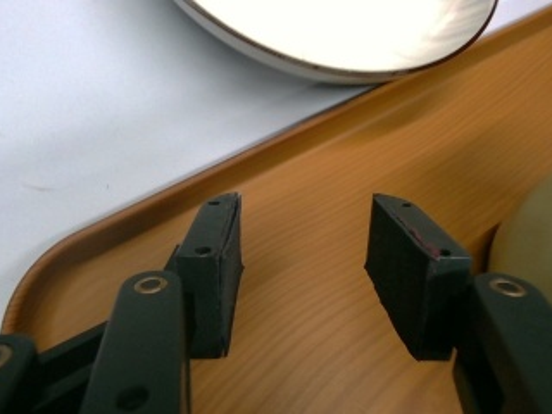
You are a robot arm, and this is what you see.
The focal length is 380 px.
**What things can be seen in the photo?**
A brown wood-grain tray, a white dish with a dark rim, a rounded olive-beige object, black gripper fingers and a pale surface

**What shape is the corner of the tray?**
The corner of the tray is rounded.

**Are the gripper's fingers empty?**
Yes, they're empty

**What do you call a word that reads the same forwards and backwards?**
A word that reads the same in both directions is called a palindrome.

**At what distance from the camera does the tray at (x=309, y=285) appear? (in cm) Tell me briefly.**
The depth is 14.4 cm.

